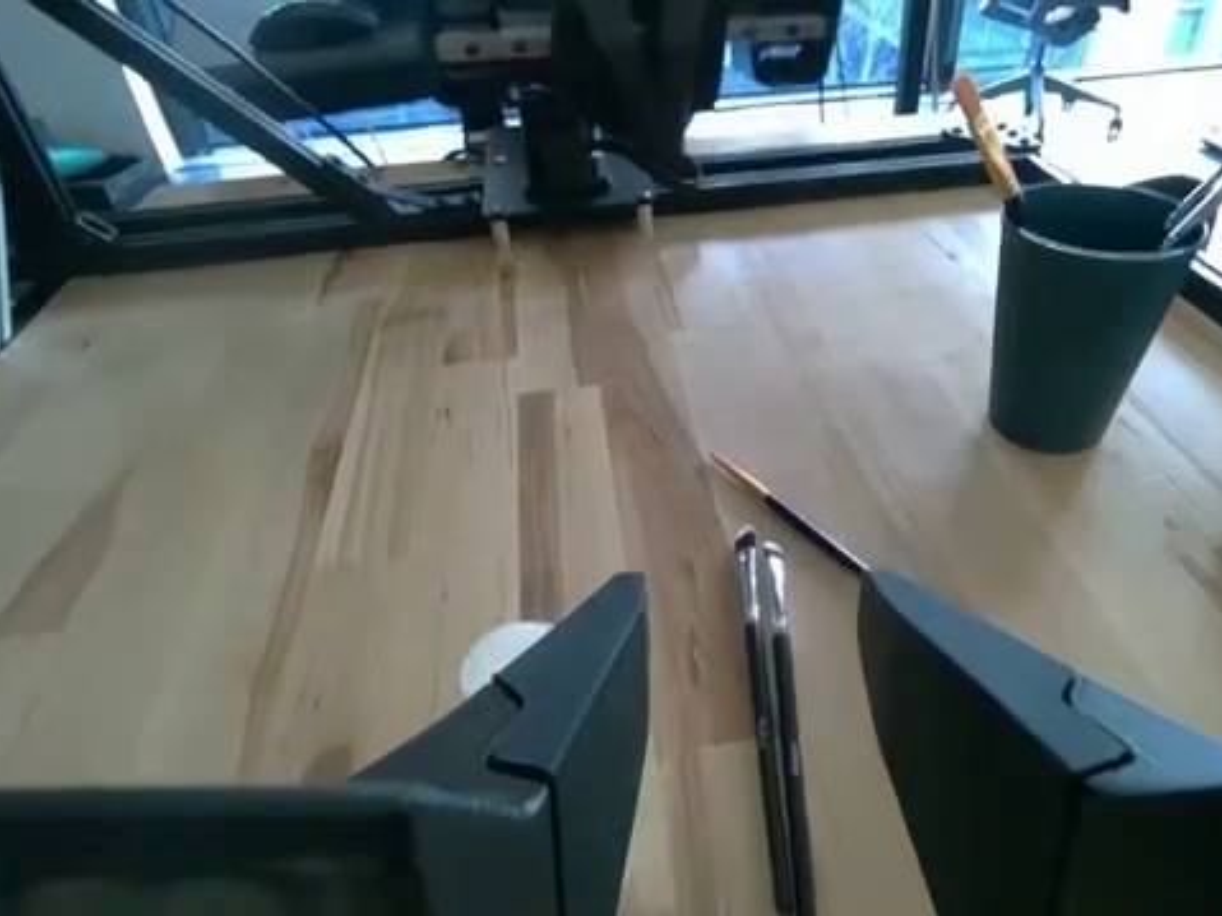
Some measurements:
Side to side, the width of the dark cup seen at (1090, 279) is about 2.7 inches.
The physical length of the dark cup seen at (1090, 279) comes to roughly 4.7 inches.
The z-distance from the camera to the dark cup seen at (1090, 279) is 12.9 inches.
